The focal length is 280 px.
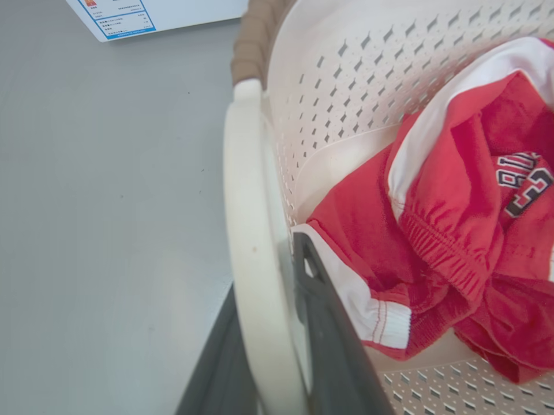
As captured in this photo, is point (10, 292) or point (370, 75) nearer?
point (370, 75)

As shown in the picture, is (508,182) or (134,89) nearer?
(508,182)

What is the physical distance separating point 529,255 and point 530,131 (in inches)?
3.11

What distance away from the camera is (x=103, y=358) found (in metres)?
0.209

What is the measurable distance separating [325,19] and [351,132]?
0.322ft

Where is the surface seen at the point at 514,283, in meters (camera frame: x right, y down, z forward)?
(0.146, 0.047, 0.164)

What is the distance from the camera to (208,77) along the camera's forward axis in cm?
22.8

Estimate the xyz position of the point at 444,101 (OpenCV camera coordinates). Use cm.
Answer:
(9.4, -6.0, 15.1)

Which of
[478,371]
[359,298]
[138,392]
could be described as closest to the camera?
[359,298]

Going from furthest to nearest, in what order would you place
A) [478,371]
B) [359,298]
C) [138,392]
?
[138,392]
[478,371]
[359,298]

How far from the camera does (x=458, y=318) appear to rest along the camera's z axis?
6.30 inches

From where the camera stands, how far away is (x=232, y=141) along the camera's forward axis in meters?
0.067

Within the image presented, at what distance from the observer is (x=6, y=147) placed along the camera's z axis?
0.222 metres

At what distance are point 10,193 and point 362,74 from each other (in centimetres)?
27.6

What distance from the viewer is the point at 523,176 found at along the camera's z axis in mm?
162

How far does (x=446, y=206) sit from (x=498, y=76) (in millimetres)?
87

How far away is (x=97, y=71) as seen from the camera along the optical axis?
0.229 m

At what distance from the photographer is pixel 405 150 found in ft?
0.551

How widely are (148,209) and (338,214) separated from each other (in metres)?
0.143

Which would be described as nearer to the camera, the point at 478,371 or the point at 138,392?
the point at 478,371

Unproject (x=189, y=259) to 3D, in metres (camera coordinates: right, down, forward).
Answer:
(-0.066, 0.039, 0.215)

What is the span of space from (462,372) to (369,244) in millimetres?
104

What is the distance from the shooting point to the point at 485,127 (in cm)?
17.7
